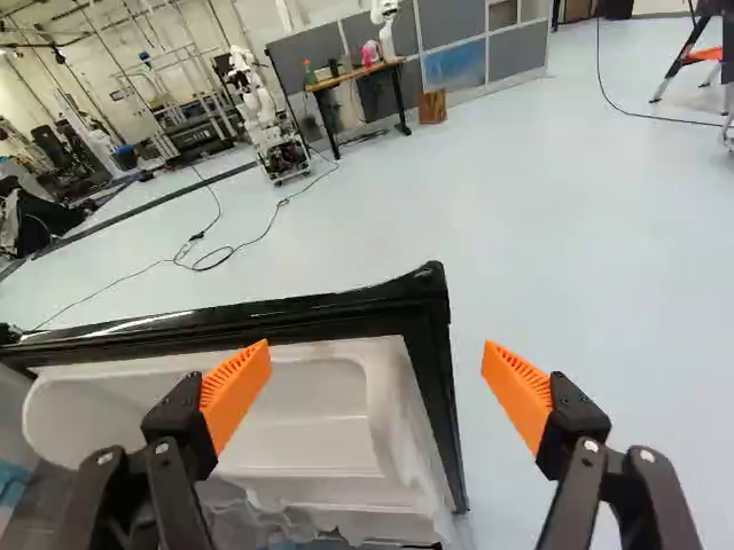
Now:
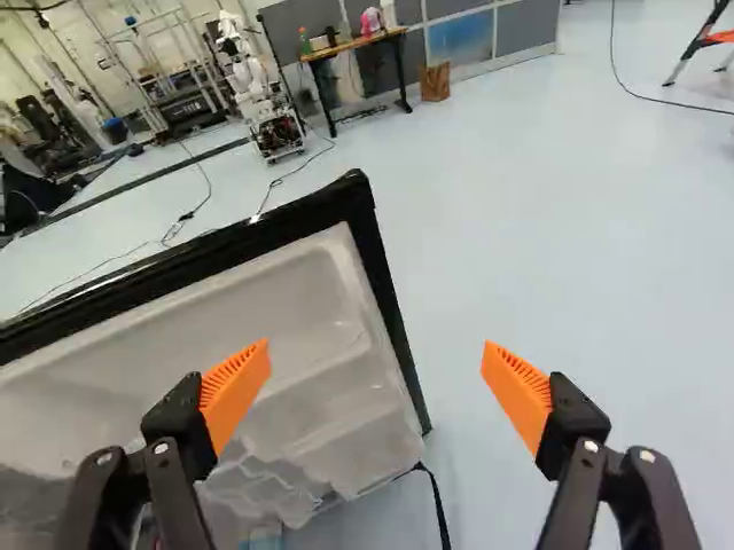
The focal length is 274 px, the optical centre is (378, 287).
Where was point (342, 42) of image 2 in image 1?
[344, 73]
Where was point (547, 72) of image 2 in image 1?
[538, 94]
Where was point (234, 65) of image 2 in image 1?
[244, 95]
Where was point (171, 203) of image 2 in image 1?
[182, 224]
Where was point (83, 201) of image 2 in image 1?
[94, 224]
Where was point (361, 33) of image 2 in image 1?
[362, 64]
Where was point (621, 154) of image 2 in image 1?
[613, 166]
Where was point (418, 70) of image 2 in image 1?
[415, 96]
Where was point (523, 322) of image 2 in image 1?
[529, 326]
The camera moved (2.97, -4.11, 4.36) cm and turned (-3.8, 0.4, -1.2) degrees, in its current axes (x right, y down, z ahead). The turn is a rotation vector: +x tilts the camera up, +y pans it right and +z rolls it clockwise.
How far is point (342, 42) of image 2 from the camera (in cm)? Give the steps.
In image 1: (344, 73)
Lens distortion: small
Corrected for the turn = (344, 73) rotated by (3.8, -0.4, 1.2) degrees = (345, 41)
Disparity in x = 345 - 342 = 3 px, too small to triangulate
Estimated depth ≈ 279.0 cm
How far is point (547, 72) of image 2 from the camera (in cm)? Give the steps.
In image 1: (538, 94)
Lens distortion: small
Corrected for the turn = (538, 94) rotated by (3.8, -0.4, 1.2) degrees = (548, 70)
Disparity in y = 70 - 72 = -2 px, too small to triangulate
Estimated depth ≈ 304.1 cm
